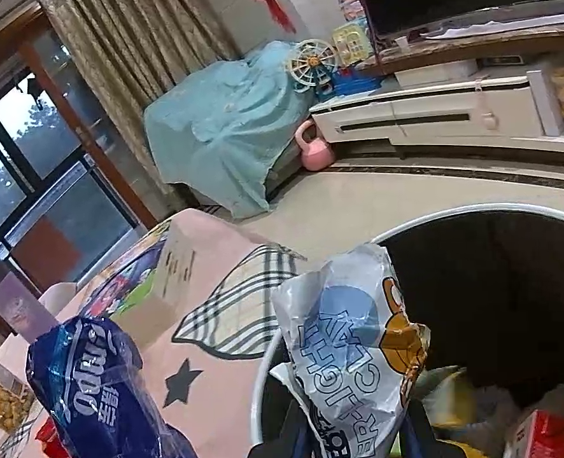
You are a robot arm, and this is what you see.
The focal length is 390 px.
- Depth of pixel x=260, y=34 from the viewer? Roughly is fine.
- About 2.3 metres.
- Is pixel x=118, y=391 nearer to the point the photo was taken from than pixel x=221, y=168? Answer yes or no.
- Yes.
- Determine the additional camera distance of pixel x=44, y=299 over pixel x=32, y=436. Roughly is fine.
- About 1.5 metres.
